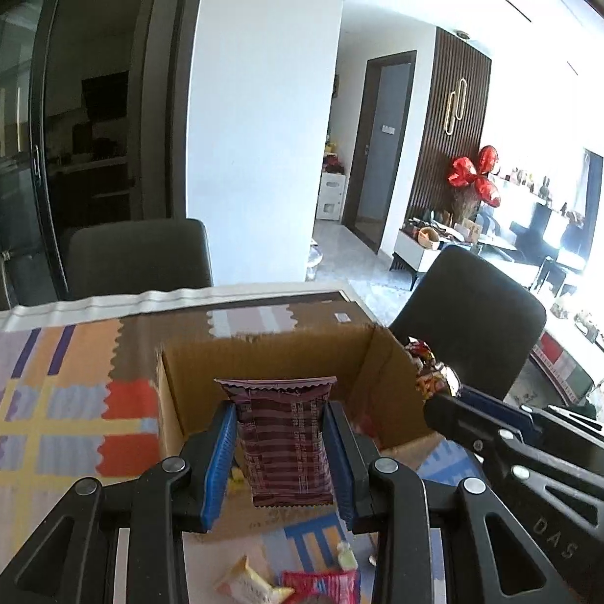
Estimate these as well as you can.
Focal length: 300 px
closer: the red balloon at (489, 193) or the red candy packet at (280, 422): The red candy packet.
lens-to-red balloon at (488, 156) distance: 184.4 cm.
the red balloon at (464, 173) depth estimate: 189.7 cm.
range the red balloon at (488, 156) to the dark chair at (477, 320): 237.8 cm.
